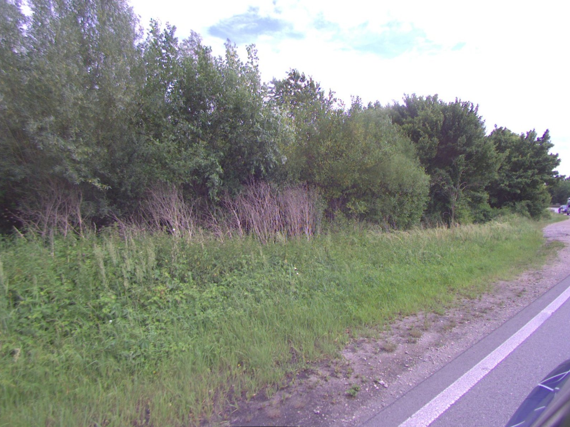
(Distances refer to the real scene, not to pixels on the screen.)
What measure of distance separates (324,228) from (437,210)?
15.2m

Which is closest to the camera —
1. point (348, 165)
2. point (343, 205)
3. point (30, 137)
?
point (30, 137)

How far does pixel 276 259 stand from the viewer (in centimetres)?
673

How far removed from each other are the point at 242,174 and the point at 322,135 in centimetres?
417

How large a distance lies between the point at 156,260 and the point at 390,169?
12.1 meters

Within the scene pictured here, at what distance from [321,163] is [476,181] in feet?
51.1

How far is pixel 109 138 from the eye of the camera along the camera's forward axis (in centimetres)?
802

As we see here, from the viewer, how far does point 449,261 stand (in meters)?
9.14

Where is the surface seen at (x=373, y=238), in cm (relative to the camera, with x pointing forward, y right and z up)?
(1083, 265, -73)

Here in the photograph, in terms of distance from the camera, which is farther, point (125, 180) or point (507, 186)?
point (507, 186)

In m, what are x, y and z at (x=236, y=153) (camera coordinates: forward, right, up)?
(11.43, -1.58, 1.88)

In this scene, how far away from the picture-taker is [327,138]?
1325cm

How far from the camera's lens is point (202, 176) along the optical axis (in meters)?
9.24

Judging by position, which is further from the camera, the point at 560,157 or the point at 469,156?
the point at 560,157

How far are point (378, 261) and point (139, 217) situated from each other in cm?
607

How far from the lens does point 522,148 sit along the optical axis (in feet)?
127

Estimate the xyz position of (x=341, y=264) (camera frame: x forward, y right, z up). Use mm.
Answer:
(7384, 1144, -1015)

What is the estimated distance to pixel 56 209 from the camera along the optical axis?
6903mm

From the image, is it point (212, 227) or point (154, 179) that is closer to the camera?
point (212, 227)

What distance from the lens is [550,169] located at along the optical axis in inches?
1458

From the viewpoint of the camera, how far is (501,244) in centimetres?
1389

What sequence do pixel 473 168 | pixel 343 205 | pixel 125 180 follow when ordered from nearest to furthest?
pixel 125 180 < pixel 343 205 < pixel 473 168

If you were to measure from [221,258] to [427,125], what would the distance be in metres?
22.5
